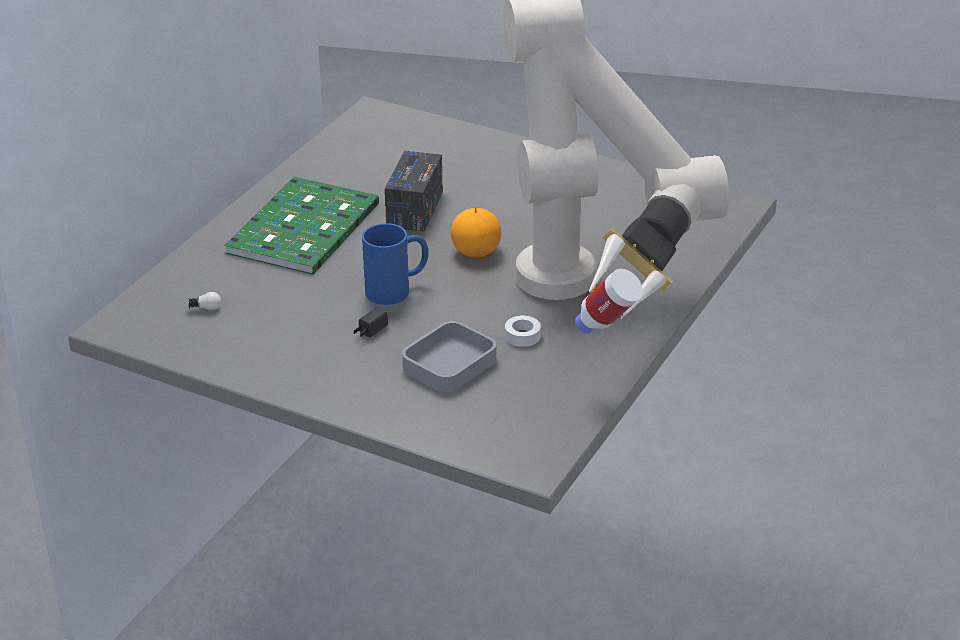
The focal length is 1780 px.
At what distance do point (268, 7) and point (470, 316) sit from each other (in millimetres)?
759

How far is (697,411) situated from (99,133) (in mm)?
1494

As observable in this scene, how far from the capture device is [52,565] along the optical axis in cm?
298.1

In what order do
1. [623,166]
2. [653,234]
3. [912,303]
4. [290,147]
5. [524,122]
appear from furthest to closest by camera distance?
1. [524,122]
2. [912,303]
3. [290,147]
4. [623,166]
5. [653,234]

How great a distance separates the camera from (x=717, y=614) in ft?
10.57

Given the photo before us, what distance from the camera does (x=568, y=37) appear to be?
2.59m

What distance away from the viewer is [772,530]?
3.41m

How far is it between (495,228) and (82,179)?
2.112ft

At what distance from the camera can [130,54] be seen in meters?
2.77

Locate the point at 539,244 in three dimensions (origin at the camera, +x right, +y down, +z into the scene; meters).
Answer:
(0.090, -0.115, 2.699)

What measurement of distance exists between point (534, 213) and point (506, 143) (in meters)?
0.46

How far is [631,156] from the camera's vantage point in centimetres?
262.5

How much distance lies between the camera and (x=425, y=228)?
9.464ft

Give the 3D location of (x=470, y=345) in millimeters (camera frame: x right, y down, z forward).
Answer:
(-14, 38, 2618)

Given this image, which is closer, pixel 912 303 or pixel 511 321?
pixel 511 321

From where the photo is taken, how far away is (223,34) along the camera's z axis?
9.798 ft

